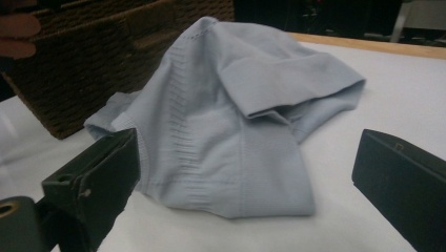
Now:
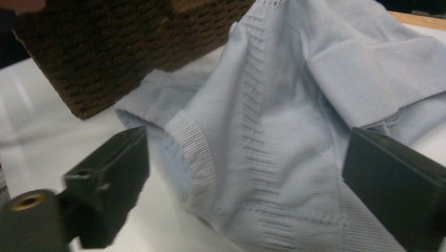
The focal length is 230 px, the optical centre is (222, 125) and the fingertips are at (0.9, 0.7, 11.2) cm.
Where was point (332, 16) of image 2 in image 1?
[237, 43]
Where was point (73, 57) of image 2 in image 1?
[51, 88]
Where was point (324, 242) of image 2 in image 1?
[228, 195]
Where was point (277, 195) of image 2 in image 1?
[197, 169]
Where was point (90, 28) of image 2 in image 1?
[65, 65]
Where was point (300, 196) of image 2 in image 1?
[213, 167]
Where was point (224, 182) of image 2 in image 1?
[156, 160]
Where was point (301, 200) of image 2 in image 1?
[214, 169]
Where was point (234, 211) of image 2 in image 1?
[166, 182]
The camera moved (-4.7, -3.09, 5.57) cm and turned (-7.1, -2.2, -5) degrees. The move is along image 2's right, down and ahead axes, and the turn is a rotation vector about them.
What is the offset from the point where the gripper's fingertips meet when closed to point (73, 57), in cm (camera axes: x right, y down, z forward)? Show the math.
In image 1: (51, 88)
Lens distortion: small
Corrected for the turn = (51, 88) rotated by (7.1, 2.2, 5) degrees = (64, 45)
Disparity in y = 45 - 57 = -12 px
Pixels from centre = 45 - 125 = -80 px
Depth = (focal length * move down - pixels from centre * move ahead) / disparity = (230 * (-3.09) - (-80) * 5.57) / (-12) = (-710.7 - (-445.6)) / (-12) = -265.1 / (-12) = 22.1 cm
Right of the camera ~ -14.6 cm
Down from the camera ~ -6.7 cm
From the fingertips = (right, down, depth) - fingertips = (-14.6, -6.7, 22.1) - (0.9, 0.7, 11.2) = (-15.5, -7.4, 10.9) cm
Would the fingertips close on that exact spot? no
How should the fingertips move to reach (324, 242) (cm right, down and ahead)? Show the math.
In image 1: (228, 195)
Lens distortion: small
Corrected for the turn = (228, 195) rotated by (7.1, 2.2, 5) degrees = (232, 166)
Disparity in x = 232 - 324 = -92 px
Pixels from centre = 232 - 222 = 10 px
Depth = (focal length * move right - pixels from centre * move ahead) / disparity = (230 * (-4.7) - 10 * 5.57) / (-92) = (-1081 - 55.7) / (-92) = -1136.7 / (-92) = 12.4 cm
Right of the camera = (x - centre x) * depth / focal length = (324 - 222) * 12.4 / 230 = 5.5 cm
Down from the camera = (y - centre y) * depth / focal length = (242 - 125) * 12.4 / 230 = 6.3 cm
From the fingertips = (right, down, depth) - fingertips = (5.5, 6.3, 12.4) - (0.9, 0.7, 11.2) = (4.6, 5.6, 1.2) cm
Would the fingertips close on that exact spot? no
